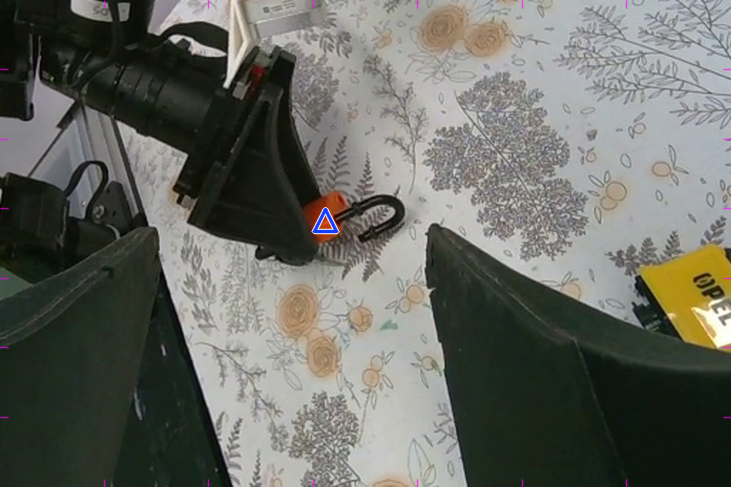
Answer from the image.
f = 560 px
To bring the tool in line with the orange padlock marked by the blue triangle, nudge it right.
